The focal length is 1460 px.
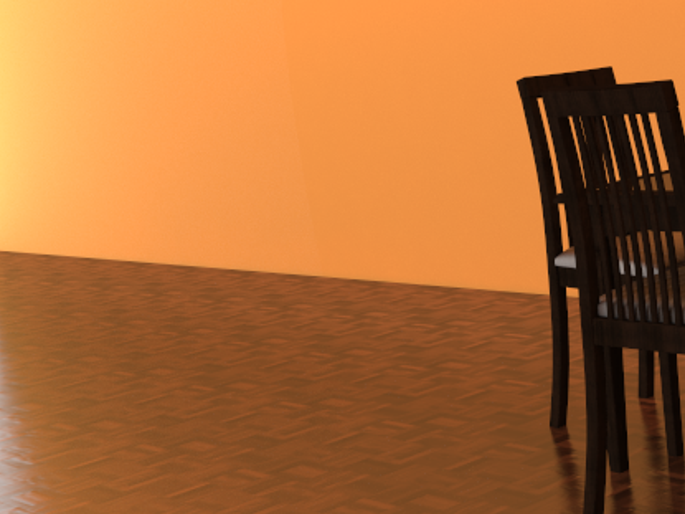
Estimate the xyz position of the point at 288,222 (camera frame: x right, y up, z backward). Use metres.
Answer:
(-0.22, 0.14, -6.09)

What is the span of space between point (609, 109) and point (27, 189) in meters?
5.76

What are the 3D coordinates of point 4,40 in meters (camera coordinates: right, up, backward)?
(-1.74, 1.12, -7.75)

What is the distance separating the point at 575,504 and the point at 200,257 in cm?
402

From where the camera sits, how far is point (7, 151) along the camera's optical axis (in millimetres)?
7923

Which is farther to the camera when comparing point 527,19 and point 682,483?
point 527,19

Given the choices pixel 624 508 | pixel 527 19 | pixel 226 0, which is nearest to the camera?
pixel 624 508

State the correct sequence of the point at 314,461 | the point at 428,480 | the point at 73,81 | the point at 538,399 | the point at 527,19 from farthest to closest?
1. the point at 73,81
2. the point at 527,19
3. the point at 538,399
4. the point at 314,461
5. the point at 428,480

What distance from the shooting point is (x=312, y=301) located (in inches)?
213

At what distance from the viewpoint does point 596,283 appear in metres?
2.65

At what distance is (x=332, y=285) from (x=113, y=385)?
4.95 feet

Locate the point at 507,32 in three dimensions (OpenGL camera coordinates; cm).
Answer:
(56, 76, -492)

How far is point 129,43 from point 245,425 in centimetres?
346

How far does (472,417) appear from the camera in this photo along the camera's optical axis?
3527mm

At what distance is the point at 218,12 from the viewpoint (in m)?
6.22

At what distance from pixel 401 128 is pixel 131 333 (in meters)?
1.22

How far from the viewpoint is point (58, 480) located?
11.3 feet

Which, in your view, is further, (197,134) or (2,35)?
(2,35)

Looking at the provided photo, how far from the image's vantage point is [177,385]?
427 cm

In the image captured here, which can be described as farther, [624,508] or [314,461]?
[314,461]

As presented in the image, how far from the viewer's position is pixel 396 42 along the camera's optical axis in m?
5.37

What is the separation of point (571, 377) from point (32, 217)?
4620 mm

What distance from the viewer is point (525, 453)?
10.4ft
